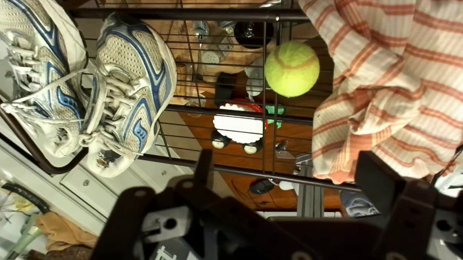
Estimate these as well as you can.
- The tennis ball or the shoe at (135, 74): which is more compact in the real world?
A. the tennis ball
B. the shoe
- A. the tennis ball
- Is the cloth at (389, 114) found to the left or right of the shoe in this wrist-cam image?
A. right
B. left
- A. right
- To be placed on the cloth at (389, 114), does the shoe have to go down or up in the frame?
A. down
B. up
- A. down
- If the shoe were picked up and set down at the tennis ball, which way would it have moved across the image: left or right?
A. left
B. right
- B. right
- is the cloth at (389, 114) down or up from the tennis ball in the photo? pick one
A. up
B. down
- B. down
